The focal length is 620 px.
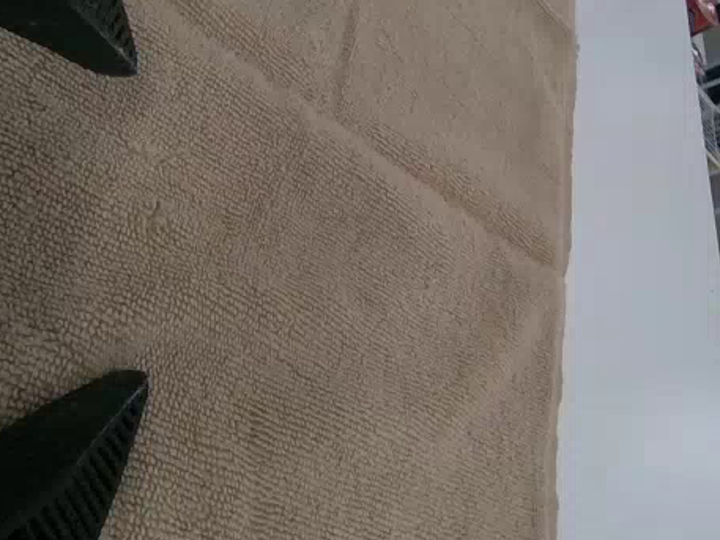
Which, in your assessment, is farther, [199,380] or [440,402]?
[440,402]

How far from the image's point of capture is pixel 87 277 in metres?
0.175

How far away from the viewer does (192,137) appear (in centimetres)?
20.6

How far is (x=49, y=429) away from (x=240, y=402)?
0.200ft

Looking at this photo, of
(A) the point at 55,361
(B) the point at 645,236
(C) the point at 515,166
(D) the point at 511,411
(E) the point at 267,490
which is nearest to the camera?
(A) the point at 55,361

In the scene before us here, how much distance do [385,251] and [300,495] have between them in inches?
3.79

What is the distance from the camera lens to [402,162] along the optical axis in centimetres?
26.7

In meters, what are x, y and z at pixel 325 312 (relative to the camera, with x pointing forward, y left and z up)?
(0.222, 0.012, -0.015)

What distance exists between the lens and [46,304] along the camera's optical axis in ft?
0.548

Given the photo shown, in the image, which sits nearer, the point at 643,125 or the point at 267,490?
the point at 267,490

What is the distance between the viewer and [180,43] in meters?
0.212

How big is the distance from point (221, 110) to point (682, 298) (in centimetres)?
34.1

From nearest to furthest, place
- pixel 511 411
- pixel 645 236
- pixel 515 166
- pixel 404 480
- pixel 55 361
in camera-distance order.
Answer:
pixel 55 361 → pixel 404 480 → pixel 511 411 → pixel 515 166 → pixel 645 236

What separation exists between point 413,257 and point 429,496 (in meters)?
0.092

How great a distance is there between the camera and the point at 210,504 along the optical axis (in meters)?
0.181

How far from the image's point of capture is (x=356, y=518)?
0.208 metres

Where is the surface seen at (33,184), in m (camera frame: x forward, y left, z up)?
(0.172, 0.089, 0.024)

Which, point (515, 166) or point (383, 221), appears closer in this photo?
point (383, 221)

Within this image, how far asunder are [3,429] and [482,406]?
17.1 cm

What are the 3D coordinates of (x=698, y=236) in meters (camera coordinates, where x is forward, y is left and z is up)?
(0.462, -0.259, 0.025)

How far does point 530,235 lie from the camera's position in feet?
1.023

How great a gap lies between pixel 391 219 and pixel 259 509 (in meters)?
0.120

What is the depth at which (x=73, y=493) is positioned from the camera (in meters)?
0.127
